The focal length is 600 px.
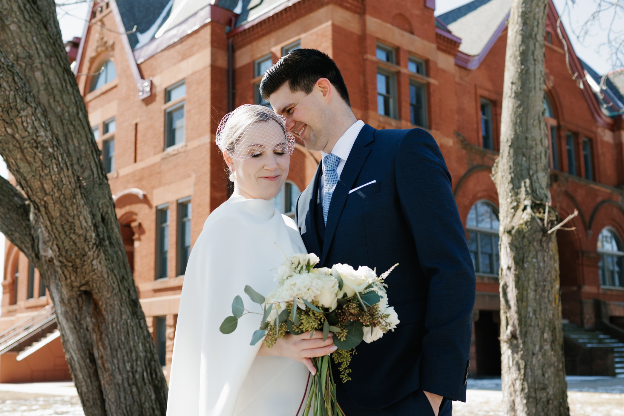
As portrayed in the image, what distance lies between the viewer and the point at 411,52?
18288 millimetres

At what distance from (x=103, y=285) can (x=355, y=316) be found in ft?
11.6

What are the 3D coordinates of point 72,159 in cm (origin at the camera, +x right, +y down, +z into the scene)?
(-203, -41, 505)

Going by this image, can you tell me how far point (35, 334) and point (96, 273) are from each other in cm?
1844

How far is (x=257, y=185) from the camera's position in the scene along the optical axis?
2.94 m

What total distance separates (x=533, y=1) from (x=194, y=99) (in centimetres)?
1267

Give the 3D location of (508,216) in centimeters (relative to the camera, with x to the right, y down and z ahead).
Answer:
(232, 10, 709)

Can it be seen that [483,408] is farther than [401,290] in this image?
Yes

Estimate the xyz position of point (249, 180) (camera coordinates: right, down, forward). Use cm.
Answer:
(-31, -13, 294)

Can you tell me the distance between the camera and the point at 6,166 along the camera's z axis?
4660mm

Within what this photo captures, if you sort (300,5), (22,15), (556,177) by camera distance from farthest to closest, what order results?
(556,177)
(300,5)
(22,15)

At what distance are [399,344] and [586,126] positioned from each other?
84.3ft

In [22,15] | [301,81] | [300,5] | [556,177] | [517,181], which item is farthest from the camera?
[556,177]

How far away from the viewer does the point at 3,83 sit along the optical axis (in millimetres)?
4250

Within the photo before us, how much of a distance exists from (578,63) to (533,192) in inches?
794

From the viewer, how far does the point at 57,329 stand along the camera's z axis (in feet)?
71.2

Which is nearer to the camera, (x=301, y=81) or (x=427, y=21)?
(x=301, y=81)

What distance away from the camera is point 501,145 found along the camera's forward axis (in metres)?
7.48

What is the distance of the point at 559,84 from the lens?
24171mm

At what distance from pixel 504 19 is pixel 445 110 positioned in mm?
5621

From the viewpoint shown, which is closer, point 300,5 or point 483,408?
point 483,408

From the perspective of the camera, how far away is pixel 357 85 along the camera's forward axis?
16432 millimetres

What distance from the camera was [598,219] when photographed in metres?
24.8
